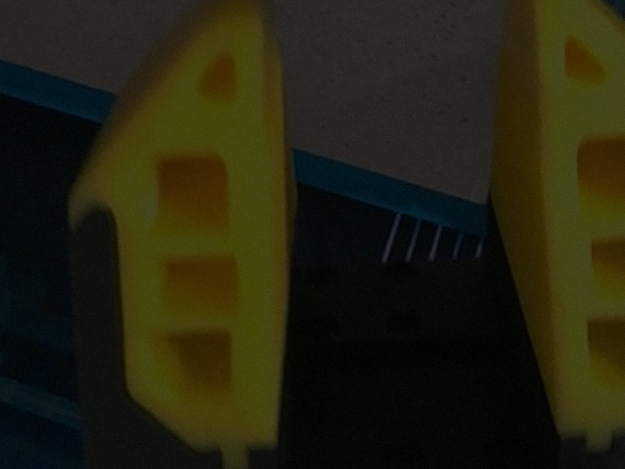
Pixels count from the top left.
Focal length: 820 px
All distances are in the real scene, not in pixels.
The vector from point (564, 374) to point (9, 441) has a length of 60 centimeters.
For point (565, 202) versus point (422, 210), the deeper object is point (422, 210).
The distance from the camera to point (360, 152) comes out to 62 centimeters.
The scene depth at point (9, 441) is 63 centimeters.
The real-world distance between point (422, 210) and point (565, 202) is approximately 59 centimeters.
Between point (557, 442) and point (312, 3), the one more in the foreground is point (557, 442).
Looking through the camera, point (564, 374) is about 11 centimeters away.
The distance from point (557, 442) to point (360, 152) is 51 centimeters.
